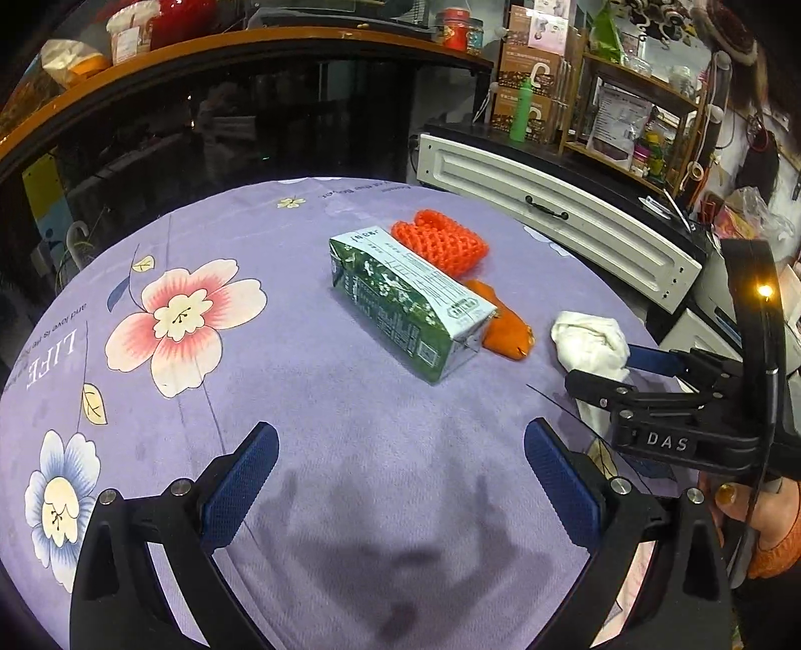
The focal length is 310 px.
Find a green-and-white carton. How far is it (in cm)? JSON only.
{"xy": [432, 317], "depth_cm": 16.1}
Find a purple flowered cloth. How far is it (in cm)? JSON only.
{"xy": [401, 522], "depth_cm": 13.1}
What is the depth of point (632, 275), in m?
0.530
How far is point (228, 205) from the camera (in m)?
0.346
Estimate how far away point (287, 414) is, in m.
0.165
